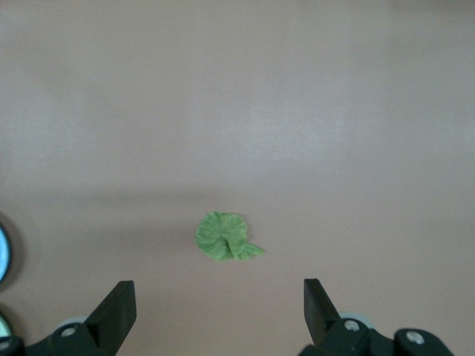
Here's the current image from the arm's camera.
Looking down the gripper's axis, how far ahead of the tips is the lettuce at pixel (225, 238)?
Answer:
roughly 0.427 metres
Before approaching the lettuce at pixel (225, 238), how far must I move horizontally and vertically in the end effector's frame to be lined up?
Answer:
0.013 metres to the left, 0.114 metres down
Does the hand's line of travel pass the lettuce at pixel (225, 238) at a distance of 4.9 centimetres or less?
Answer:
no
